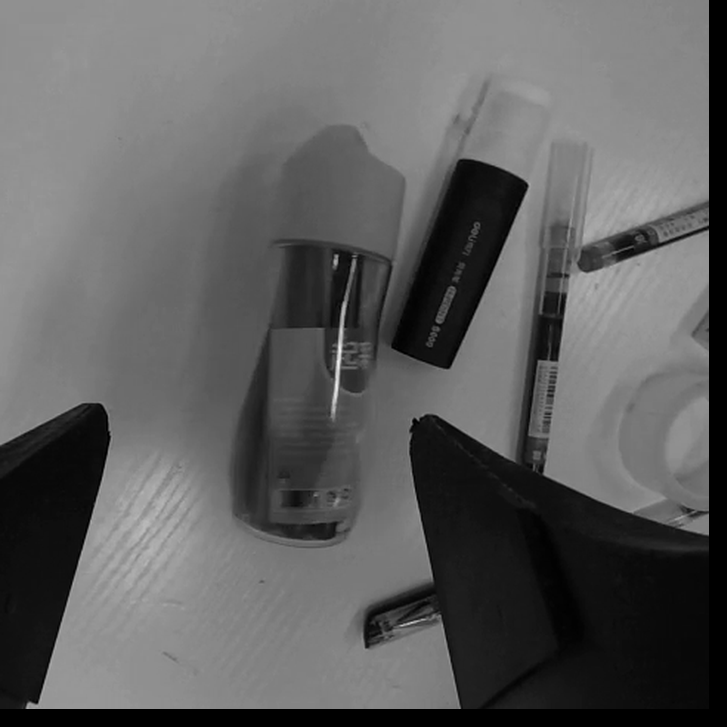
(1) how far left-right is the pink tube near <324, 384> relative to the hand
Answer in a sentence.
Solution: Measured sideways from the fingers, the position of the pink tube near <324, 384> is 20 millimeters right.
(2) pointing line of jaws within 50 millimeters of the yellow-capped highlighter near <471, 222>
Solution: No
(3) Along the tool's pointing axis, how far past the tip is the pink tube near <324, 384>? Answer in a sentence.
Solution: Along the tool axis, the pink tube near <324, 384> sits beyond the tool tip by 26 millimeters.
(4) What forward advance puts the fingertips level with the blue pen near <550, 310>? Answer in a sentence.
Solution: Moving straight along its axis, the tool tip reaches the level of the blue pen near <550, 310> after 71 millimeters.
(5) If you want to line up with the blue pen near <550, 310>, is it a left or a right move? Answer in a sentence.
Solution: Relative to the end effector, the blue pen near <550, 310> falls on the right.
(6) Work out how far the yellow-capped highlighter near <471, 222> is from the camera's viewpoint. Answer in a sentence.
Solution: The camera depth at the yellow-capped highlighter near <471, 222> is 204 millimeters.
